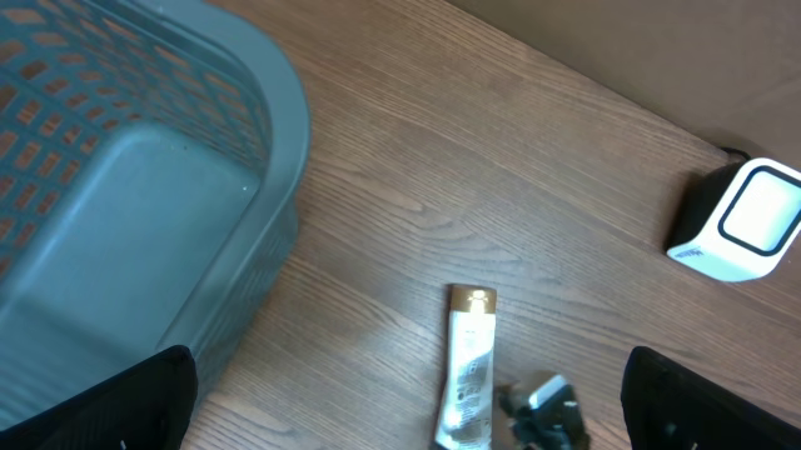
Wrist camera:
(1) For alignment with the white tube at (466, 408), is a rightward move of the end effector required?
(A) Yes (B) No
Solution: A
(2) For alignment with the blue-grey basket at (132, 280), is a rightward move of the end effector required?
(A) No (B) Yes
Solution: A
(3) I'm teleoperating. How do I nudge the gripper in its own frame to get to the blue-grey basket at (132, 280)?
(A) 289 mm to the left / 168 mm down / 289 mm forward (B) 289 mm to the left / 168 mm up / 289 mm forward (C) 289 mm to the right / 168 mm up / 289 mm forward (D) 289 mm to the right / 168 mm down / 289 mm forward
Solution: A
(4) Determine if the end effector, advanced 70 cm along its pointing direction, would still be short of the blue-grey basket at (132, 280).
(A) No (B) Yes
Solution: A
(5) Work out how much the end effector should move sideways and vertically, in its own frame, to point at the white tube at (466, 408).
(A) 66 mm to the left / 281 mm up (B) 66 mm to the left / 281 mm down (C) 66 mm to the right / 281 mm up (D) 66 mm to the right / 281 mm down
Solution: D
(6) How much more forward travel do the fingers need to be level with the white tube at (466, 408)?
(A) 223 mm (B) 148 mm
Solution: A
